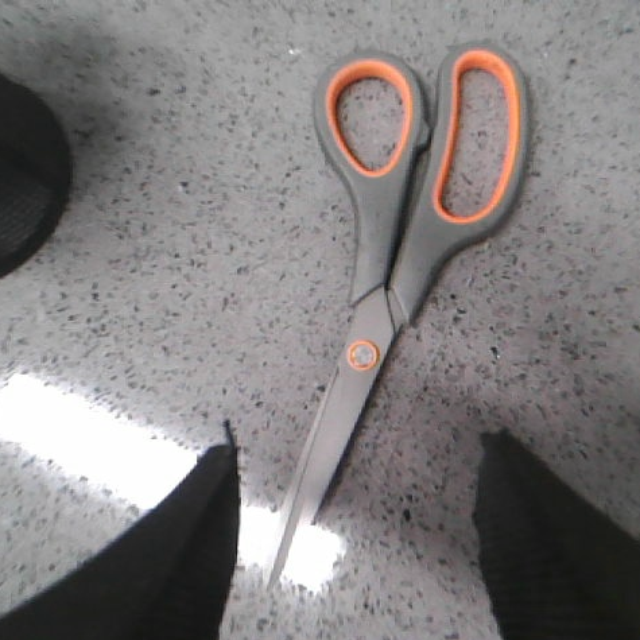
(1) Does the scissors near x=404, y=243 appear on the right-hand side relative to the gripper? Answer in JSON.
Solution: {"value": true}
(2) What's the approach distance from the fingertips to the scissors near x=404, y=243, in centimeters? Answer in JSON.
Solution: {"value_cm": 12.4}
